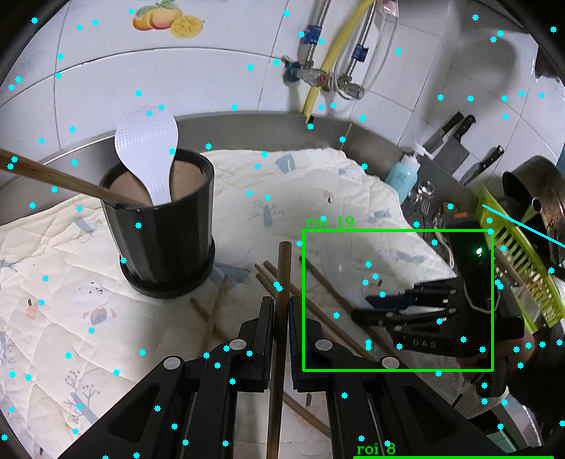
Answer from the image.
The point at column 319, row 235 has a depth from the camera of 0.316 metres.
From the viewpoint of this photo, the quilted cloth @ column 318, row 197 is 0.380 metres away.
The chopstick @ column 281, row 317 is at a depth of 0.113 metres.
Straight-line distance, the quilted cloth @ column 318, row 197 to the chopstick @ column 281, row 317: 0.301 metres.
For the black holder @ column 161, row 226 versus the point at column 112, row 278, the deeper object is the point at column 112, row 278.
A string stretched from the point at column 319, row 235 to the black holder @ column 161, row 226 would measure 0.228 metres.
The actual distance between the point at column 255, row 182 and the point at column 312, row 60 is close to 0.253 metres.
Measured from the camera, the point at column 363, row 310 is 0.215 metres away.
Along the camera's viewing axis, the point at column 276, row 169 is 0.385 metres out.
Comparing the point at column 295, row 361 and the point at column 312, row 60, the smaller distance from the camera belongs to the point at column 295, row 361.
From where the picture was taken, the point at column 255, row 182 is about 0.362 metres away.
